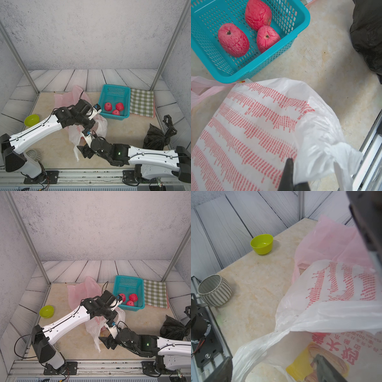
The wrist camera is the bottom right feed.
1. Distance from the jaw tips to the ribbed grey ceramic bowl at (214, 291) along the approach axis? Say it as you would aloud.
Twenty-five centimetres.
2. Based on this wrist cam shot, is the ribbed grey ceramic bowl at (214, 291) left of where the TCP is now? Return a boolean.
True
